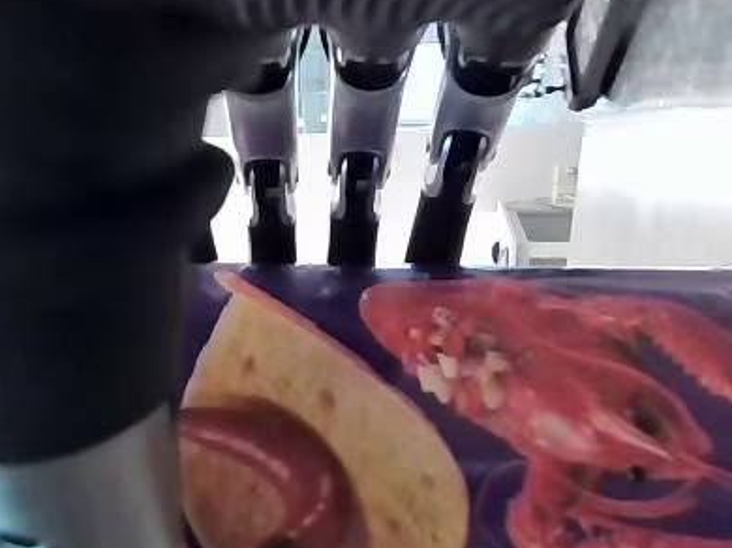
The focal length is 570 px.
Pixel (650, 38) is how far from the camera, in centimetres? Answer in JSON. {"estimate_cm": 50.7}
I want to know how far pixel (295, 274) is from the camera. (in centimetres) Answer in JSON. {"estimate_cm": 11.0}
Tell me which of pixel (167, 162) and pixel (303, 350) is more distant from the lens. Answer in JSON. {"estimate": "pixel (303, 350)"}
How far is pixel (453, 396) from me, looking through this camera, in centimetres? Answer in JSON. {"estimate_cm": 10.2}
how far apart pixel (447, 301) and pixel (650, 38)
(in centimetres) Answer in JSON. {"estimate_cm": 48.5}
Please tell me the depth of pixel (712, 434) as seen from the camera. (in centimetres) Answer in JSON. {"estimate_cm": 10.9}
